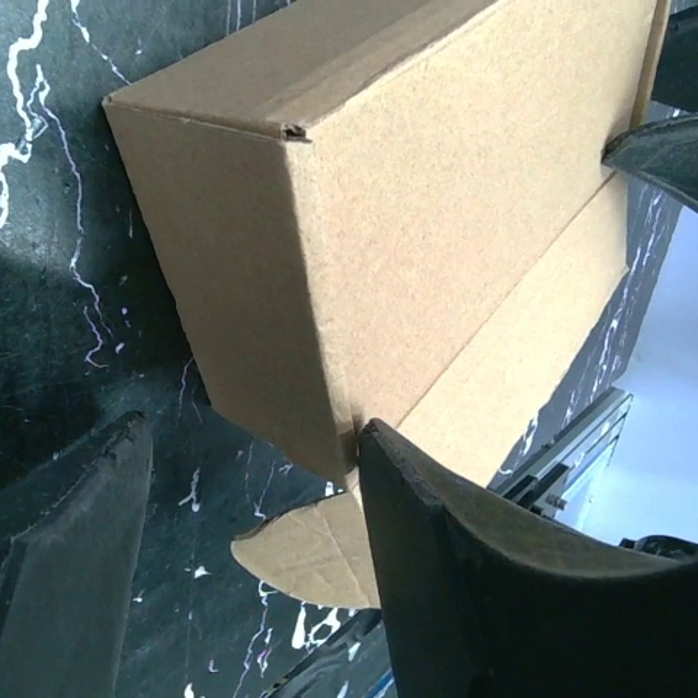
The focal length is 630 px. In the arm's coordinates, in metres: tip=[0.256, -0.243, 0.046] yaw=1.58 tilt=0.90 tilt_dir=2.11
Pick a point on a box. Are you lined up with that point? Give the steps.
Box: at (384, 204)
Spot straight below the gripper: (168, 385)
Error right in the picture ≈ 0.016 m
Error up in the picture ≈ 0.054 m
Picture right, in the arm's axes = (cos(yaw), sin(yaw)) = (cos(1.58), sin(1.58)) = (-0.009, 1.000)
Picture up, in the arm's axes = (-sin(yaw), cos(yaw)) = (-1.000, -0.009)
Move = error right · picture right + error up · picture up = 0.016 · (-0.009, 1.000) + 0.054 · (-1.000, -0.009) = (-0.054, 0.016) m
Goal = tip + move = (0.256, -0.243) + (-0.054, 0.016) = (0.202, -0.227) m
Distance to move = √((-0.054)² + 0.016²) = 0.056 m
Lined up (within 0.02 m)? 0.056 ≥ 0.02, so no
